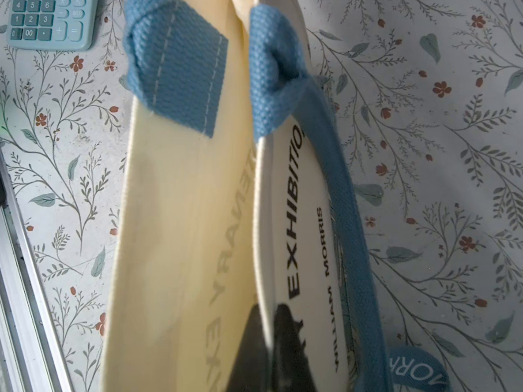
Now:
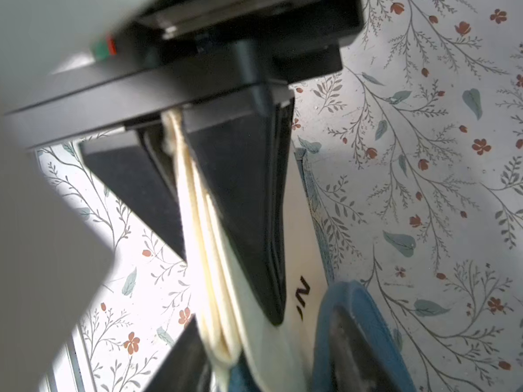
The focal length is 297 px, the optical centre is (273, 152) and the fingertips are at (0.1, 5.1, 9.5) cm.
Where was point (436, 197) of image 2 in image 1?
[400, 143]
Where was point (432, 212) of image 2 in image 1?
[397, 159]
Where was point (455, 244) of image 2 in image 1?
[423, 187]
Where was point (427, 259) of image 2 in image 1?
[396, 206]
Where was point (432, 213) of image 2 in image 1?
[398, 159]
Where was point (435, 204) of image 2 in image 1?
[400, 151]
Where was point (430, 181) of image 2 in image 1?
[394, 128]
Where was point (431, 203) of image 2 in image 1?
[396, 150]
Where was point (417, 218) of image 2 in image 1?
[383, 167]
